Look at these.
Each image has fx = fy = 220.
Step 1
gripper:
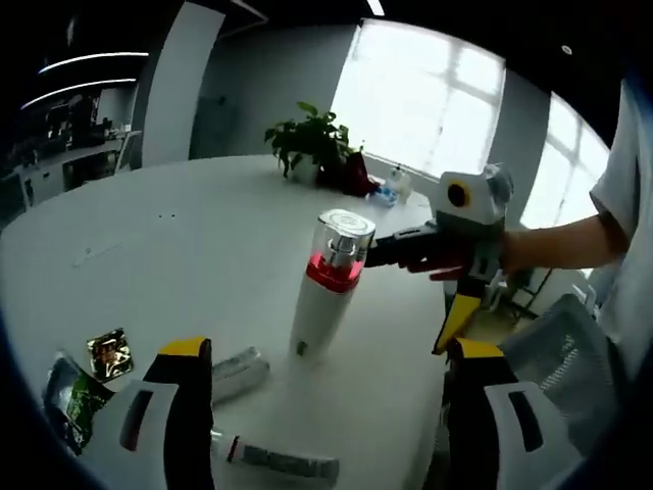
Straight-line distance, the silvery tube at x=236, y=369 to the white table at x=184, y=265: 213 mm.
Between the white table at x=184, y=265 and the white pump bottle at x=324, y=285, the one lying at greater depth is the white table.
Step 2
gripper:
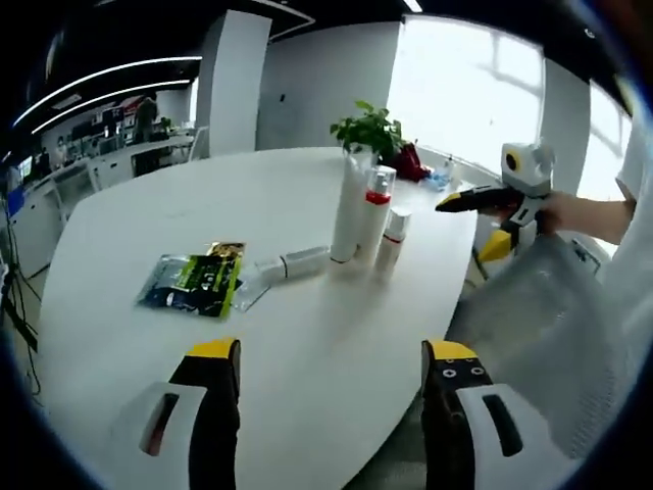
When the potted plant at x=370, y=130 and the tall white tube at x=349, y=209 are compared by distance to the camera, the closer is the tall white tube.
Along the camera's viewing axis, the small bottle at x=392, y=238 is 294 mm out.
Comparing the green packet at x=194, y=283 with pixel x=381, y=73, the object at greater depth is pixel x=381, y=73.
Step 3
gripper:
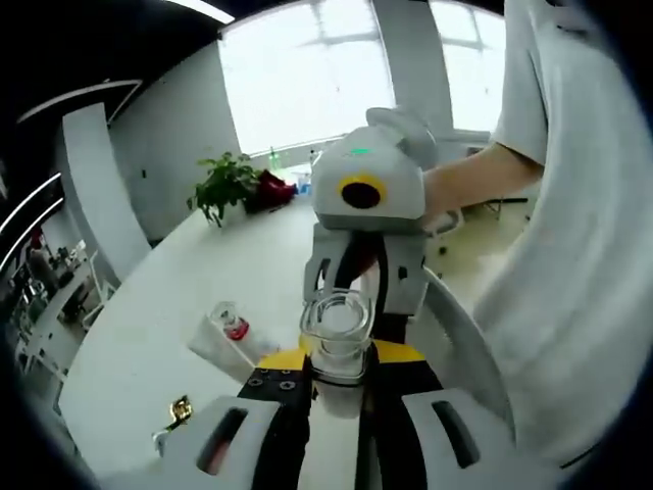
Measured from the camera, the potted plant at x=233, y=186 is 861 mm away.
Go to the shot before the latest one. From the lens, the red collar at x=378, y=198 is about 298 mm away.
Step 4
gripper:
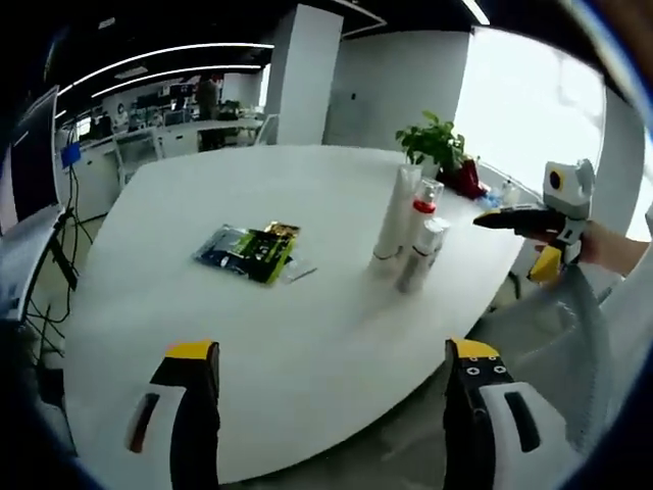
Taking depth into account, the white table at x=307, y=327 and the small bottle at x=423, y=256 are 190 mm apart.
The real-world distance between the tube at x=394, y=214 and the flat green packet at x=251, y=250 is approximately 243 mm.
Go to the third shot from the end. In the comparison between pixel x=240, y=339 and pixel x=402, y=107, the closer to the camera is pixel x=240, y=339.
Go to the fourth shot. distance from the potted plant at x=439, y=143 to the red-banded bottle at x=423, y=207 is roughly 762 mm
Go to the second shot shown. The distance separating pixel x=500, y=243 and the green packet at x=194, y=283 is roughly 408 mm.
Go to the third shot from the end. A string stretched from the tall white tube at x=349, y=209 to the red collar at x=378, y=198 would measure 55 mm.
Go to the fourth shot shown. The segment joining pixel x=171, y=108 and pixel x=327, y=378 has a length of 5128 mm.
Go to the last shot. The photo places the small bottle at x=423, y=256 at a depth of 291 mm.
